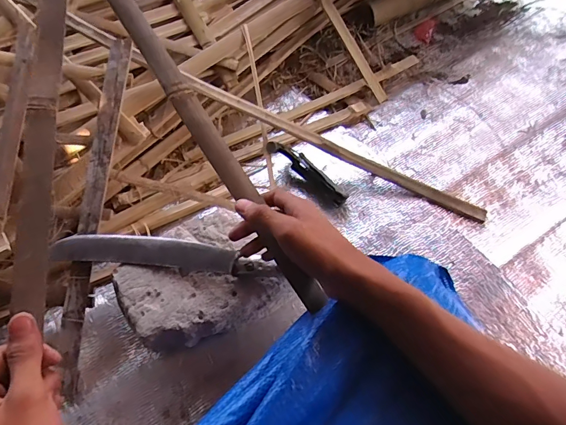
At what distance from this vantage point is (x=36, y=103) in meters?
0.36

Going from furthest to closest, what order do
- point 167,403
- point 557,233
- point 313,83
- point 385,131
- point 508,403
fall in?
point 313,83
point 385,131
point 557,233
point 167,403
point 508,403

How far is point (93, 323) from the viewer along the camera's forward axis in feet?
1.92

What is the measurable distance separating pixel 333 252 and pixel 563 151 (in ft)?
1.93

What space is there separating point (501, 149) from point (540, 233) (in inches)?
6.52

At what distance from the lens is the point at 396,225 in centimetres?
63.5

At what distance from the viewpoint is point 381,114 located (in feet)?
2.52

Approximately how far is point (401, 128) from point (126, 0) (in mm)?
511

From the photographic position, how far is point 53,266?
0.55 metres

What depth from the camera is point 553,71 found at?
773 mm

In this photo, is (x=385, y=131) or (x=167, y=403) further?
(x=385, y=131)

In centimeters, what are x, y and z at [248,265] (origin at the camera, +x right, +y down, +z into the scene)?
(-4.1, 6.3, 48.6)

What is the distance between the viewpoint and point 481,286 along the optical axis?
0.57 m

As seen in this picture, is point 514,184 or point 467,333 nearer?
point 467,333

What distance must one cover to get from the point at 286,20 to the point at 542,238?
0.60 m

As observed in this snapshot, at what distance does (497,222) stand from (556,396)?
363 millimetres

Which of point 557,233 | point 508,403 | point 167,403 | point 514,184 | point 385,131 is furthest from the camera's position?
point 385,131

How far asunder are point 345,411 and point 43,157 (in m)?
0.34

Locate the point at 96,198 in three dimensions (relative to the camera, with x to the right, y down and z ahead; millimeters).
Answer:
(-262, -20, 566)

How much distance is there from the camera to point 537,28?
2.820ft

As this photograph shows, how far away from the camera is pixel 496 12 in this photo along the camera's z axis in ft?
3.06

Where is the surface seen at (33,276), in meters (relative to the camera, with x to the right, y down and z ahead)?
(-0.204, 0.052, 0.332)

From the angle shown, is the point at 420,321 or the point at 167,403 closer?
the point at 420,321
